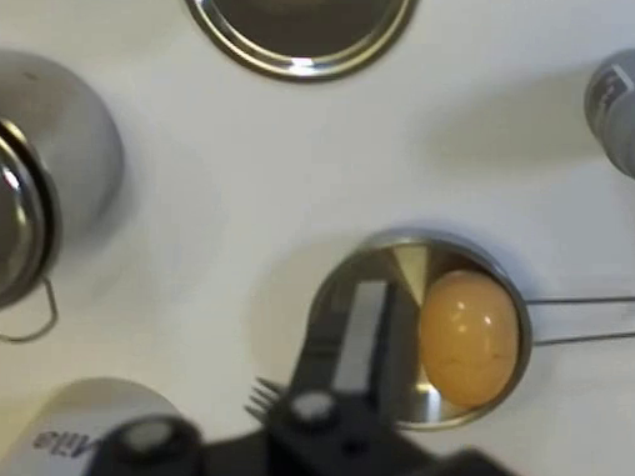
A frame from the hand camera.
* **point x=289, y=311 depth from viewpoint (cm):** 43.8
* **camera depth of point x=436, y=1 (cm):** 36.6
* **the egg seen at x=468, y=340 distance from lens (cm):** 38.3
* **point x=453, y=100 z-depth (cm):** 38.1
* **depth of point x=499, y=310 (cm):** 38.4
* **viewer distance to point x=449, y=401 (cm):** 40.4
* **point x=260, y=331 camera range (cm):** 44.5
